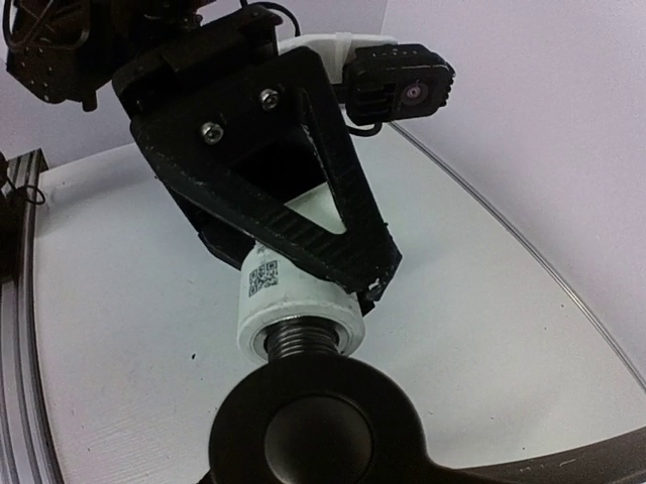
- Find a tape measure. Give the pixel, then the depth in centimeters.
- not in this picture
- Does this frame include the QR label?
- yes
